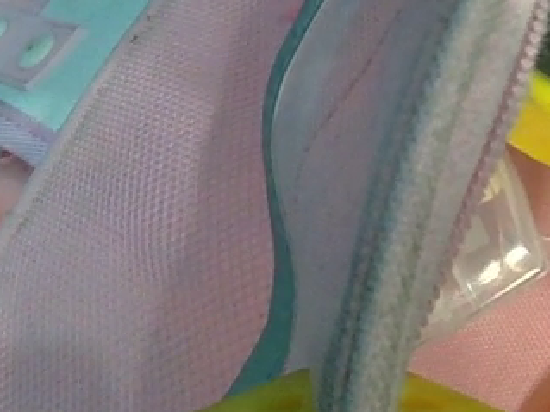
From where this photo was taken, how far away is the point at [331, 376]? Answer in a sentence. Its depth is about 6.9 centimeters.
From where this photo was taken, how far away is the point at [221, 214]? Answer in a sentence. Its depth is about 14.2 centimeters.
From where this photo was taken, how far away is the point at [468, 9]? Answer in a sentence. Its depth is about 6.2 centimeters.
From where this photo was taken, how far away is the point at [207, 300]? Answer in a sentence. Its depth is about 13.8 centimeters.
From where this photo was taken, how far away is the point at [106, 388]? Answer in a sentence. Its depth is about 14.1 centimeters.
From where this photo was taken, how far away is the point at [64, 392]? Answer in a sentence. Its depth is about 14.5 centimeters.
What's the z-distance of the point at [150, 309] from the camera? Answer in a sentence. That's 14.2 centimeters.
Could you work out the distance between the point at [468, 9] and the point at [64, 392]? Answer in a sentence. It's about 11.8 centimeters.
